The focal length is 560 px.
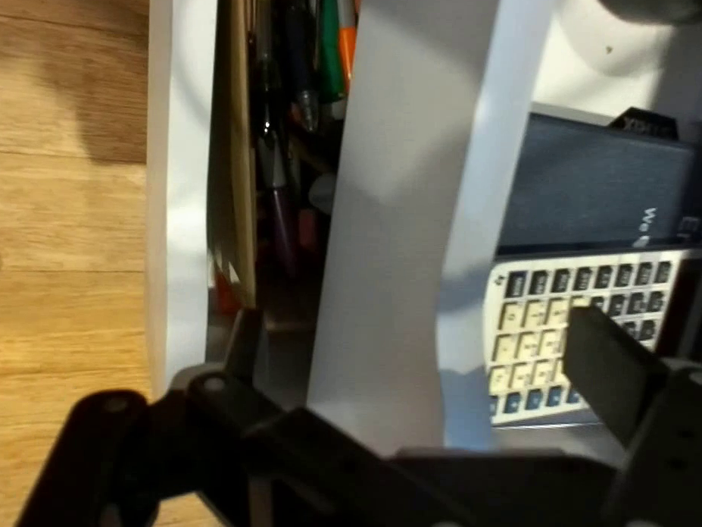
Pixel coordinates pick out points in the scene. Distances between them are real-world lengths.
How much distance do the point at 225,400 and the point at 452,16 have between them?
0.117 meters

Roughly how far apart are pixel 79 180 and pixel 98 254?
0.090 metres

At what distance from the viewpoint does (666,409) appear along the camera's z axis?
10.3 centimetres

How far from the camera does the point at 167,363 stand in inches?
8.65

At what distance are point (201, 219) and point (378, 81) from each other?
0.271ft

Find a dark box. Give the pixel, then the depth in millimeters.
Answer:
[591,182], 221 millimeters

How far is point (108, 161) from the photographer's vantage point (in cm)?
61.3

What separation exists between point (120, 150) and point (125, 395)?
57.3 centimetres

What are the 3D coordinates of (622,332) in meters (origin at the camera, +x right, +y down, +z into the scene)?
(0.066, 0.017, 0.142)

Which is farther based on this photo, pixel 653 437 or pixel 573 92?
pixel 573 92

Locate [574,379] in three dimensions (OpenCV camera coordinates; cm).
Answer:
(6.2, 3.2, 16.0)

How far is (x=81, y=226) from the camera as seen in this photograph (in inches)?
24.58

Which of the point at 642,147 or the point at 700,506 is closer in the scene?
the point at 700,506

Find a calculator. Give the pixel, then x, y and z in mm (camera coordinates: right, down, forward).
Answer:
(538,337), at (73, 29, 225)

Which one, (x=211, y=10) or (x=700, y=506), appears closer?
(x=700, y=506)

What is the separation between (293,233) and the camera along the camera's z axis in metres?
0.292

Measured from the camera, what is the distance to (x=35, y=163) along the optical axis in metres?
0.582

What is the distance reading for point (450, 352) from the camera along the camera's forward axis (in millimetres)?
163

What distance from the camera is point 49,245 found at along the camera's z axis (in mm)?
617
